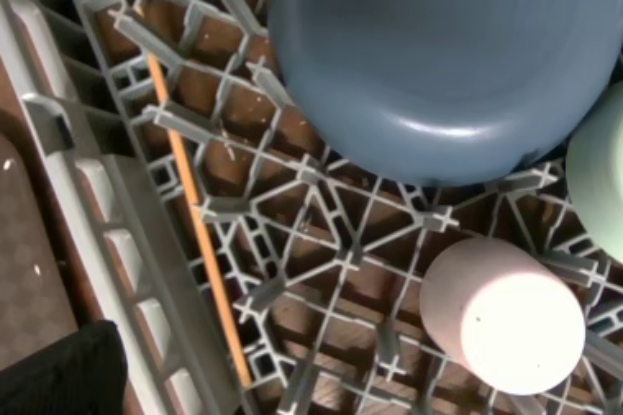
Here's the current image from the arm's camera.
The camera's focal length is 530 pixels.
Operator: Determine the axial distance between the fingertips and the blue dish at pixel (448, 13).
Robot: 18.8 cm
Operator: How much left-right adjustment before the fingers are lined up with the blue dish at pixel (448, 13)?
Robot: right: 3.3 cm
